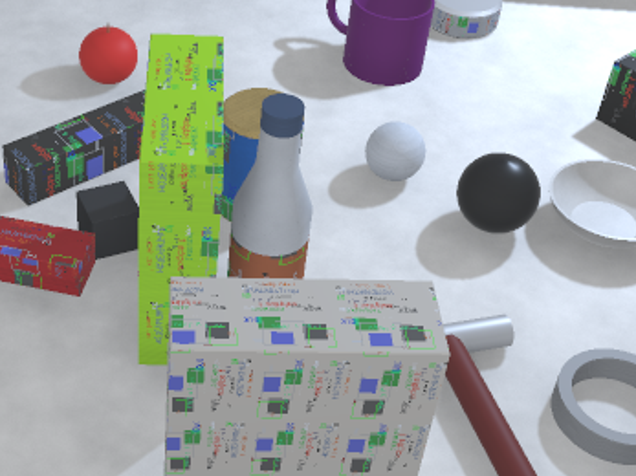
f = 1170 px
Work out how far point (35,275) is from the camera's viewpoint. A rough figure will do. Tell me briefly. It's roughly 967mm from the lens.
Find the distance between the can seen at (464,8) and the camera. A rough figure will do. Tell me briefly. I'd estimate 1324mm.
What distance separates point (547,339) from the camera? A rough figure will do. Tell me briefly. Roughly 1001mm.
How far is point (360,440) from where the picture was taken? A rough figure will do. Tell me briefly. The camera is 728mm from point (360,440).
